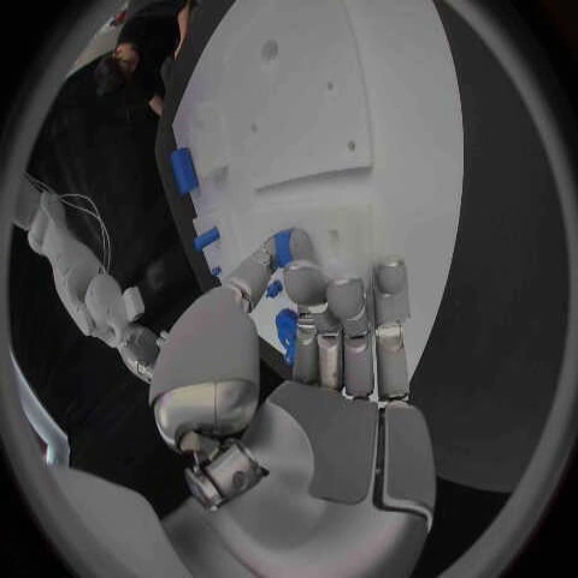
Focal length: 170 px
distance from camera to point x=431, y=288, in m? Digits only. 0.083
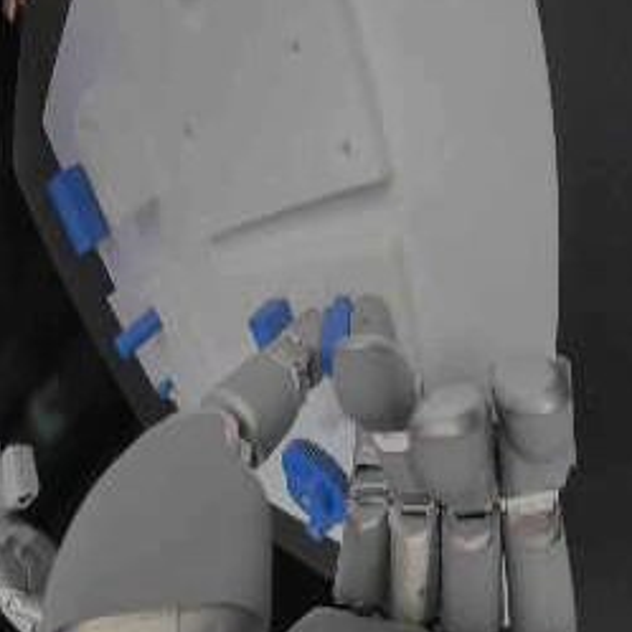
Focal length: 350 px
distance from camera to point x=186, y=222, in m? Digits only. 0.198
